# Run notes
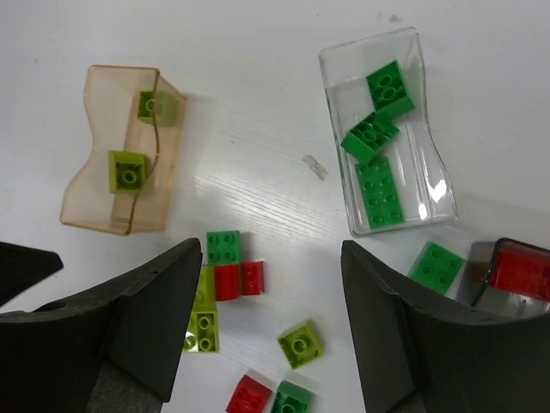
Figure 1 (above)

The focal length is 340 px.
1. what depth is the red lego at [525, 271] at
10.7 inches
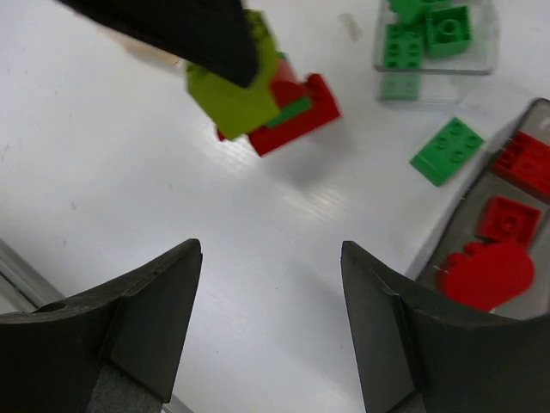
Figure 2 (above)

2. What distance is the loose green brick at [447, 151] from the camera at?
10.5 inches
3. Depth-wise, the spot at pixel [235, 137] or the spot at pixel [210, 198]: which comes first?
The spot at pixel [235, 137]
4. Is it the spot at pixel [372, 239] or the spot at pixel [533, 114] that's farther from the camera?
The spot at pixel [372, 239]
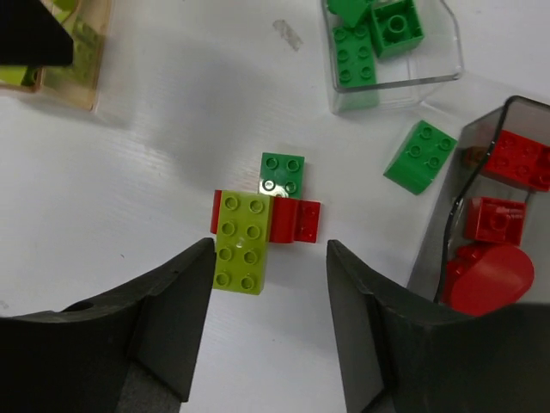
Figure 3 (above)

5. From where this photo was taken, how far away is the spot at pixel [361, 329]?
3.2 inches
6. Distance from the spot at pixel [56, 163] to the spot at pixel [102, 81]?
3.2 inches
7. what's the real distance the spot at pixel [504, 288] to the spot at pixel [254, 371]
7.9 inches
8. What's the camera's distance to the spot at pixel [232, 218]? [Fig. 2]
12.7 inches
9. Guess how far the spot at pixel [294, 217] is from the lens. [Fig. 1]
13.4 inches
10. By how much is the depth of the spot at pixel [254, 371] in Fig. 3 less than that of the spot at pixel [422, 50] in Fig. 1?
1.9 inches
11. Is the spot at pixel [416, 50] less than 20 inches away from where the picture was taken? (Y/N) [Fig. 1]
Y
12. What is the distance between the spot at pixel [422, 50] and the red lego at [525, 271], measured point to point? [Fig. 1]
8.7 inches
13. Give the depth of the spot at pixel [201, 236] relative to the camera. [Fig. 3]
11.1 inches
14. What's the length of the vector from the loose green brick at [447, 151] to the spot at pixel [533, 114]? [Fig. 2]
2.3 inches
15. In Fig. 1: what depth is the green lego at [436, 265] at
11.4 inches
